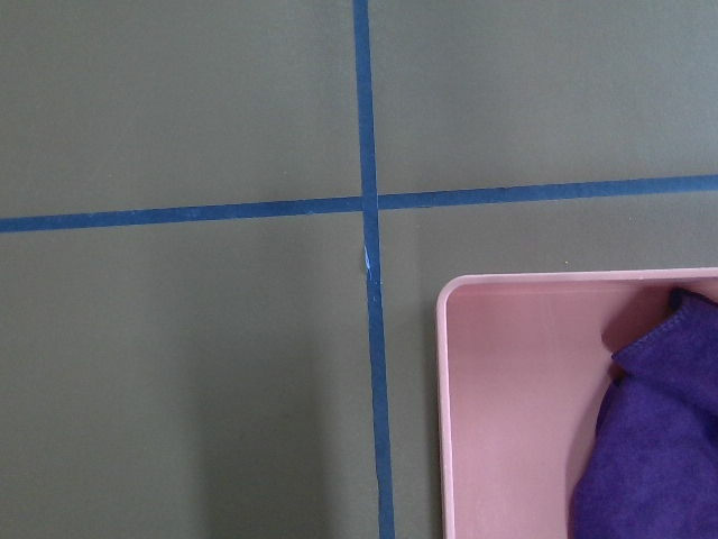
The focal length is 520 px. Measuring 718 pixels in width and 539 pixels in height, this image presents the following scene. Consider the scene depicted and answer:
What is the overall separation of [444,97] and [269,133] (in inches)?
4.74

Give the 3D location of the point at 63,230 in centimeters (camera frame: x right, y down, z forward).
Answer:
(-20.4, -2.5, 35.6)

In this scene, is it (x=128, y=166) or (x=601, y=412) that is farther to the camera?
(x=128, y=166)

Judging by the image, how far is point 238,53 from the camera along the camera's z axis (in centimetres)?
35.4

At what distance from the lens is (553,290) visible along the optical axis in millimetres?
338

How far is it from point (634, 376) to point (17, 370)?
405 mm

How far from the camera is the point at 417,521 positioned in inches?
13.41

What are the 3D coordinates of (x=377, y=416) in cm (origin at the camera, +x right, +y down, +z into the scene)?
(1.1, 9.8, 34.4)

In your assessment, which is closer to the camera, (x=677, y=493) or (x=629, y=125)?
(x=677, y=493)

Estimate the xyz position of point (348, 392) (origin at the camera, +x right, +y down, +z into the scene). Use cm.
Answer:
(-0.8, 8.3, 34.5)

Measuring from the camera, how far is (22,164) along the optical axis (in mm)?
359

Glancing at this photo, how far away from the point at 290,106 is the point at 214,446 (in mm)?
234

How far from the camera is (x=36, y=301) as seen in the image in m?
0.356

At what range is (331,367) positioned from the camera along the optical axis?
346 millimetres

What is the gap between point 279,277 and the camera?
0.349 metres

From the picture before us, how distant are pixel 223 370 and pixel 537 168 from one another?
249 mm

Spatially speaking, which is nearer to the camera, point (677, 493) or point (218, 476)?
point (677, 493)

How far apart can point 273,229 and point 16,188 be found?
0.182m

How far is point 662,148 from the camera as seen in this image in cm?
34.0

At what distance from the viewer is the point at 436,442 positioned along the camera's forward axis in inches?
13.45

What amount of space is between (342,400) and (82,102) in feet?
0.890
